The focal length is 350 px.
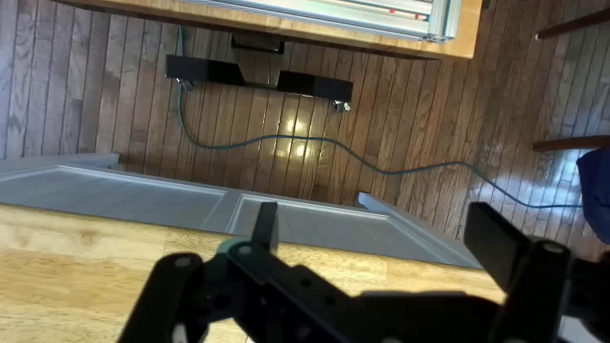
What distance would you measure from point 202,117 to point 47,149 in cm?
56.3

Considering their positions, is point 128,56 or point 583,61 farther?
point 583,61

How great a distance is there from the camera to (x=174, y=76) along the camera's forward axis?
114.8 centimetres

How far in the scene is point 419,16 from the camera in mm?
448

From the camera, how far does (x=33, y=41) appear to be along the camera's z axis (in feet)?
4.02

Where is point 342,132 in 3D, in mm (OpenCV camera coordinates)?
(142, -169, 1403)

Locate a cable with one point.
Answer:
(290, 136)

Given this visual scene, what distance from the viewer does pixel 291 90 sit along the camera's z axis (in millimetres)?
1215

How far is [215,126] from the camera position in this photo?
1.33 metres

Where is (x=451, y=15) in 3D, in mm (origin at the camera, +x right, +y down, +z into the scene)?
(186, -206, 453)

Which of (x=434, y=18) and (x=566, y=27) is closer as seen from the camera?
(x=434, y=18)

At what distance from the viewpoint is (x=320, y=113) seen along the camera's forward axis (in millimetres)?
1379

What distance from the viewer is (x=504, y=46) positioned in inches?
56.97

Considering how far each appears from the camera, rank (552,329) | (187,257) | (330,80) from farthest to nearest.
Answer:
1. (330,80)
2. (187,257)
3. (552,329)

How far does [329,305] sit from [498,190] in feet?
5.45

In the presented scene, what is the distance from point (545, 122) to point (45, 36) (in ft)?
6.54

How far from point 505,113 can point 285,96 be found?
36.98 inches

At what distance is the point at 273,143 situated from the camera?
137.1 cm
